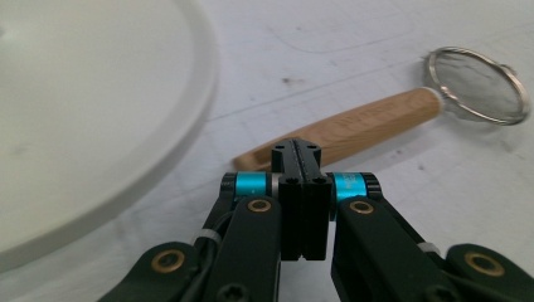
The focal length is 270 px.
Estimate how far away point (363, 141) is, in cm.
13.4
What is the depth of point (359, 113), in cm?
13.8
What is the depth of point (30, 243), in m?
0.087
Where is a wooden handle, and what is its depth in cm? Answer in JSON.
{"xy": [353, 130], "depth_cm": 13.1}
